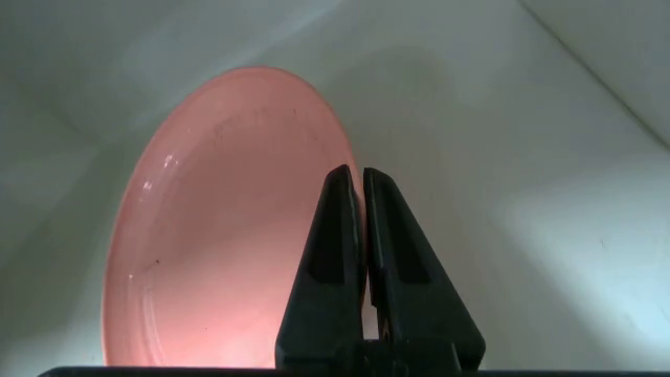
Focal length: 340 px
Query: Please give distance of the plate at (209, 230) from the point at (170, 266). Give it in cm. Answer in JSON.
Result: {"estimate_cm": 3.3}
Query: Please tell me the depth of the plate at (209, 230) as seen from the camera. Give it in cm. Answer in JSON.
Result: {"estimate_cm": 19.0}
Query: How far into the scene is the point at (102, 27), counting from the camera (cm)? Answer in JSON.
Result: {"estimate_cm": 42.9}
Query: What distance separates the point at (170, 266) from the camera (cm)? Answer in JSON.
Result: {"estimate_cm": 19.5}
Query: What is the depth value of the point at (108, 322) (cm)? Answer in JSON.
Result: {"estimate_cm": 19.1}
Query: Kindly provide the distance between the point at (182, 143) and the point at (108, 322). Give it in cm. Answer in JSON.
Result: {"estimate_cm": 11.0}
